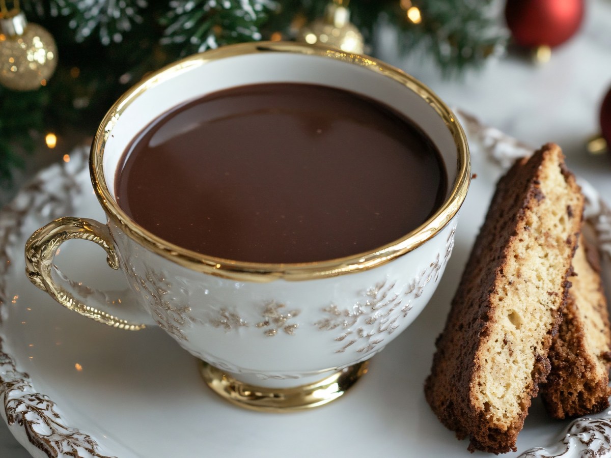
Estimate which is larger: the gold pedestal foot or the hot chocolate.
The hot chocolate
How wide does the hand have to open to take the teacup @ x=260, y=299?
95 mm
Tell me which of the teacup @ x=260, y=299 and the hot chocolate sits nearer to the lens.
The teacup
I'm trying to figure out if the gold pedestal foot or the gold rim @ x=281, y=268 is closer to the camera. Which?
The gold rim
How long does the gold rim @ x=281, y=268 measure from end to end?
92 mm
